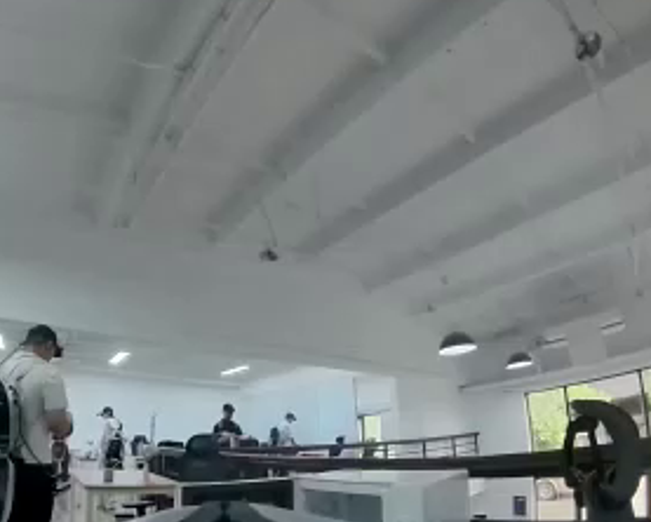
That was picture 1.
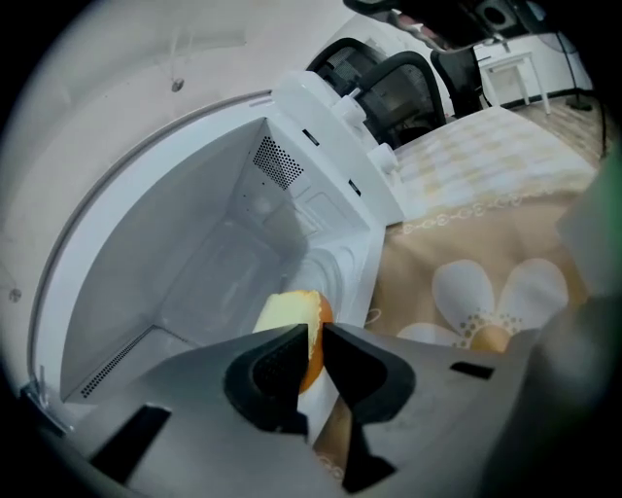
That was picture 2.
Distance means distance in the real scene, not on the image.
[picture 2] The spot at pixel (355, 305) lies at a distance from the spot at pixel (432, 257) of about 0.11 m.
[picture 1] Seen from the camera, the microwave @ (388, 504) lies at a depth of 0.72 m.
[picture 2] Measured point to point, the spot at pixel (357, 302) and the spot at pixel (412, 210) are 0.18 m apart.
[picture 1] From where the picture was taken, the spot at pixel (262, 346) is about 4.41 m away.
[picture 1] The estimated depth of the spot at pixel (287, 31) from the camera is 2.36 m.
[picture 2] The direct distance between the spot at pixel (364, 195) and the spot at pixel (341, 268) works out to 0.10 m.
